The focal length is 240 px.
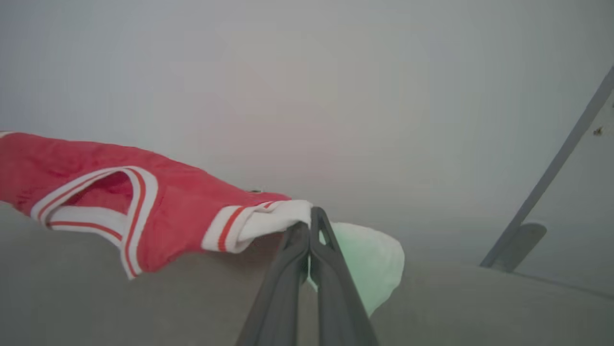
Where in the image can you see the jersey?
[168, 211]

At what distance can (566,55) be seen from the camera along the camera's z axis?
8.83 inches

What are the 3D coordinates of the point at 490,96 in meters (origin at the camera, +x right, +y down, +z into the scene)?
(0.214, -0.087, 0.267)

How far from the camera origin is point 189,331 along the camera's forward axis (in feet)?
0.693

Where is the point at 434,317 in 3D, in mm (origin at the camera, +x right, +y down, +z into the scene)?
(118, 133, 212)

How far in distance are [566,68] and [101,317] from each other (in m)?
0.541

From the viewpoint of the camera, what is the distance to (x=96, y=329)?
0.713 feet

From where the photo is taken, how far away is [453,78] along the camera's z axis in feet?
0.872

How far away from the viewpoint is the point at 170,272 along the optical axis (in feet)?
0.849

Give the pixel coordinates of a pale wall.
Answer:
(307, 72)

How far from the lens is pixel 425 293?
0.229 meters

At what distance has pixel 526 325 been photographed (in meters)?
0.200

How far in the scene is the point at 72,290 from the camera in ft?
0.827
